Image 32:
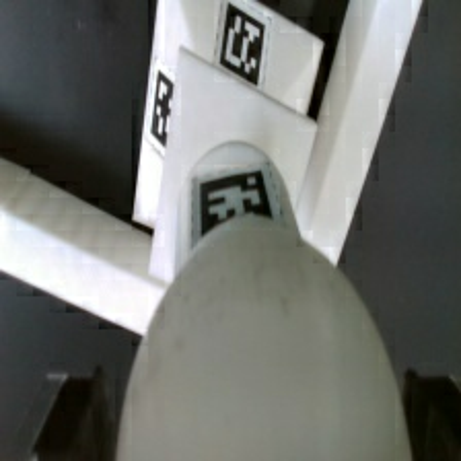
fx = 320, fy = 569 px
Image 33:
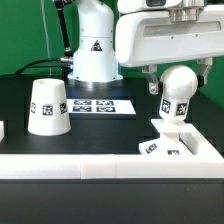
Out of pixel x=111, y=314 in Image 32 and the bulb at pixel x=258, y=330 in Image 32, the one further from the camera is pixel x=111, y=314 in Image 32.
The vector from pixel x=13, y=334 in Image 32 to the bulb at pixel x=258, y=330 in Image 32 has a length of 0.214 m.
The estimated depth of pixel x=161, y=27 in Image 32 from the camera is 0.163 m.
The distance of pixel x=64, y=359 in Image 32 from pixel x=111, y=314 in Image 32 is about 0.066 m.
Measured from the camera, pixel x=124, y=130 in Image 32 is 0.182 m away.
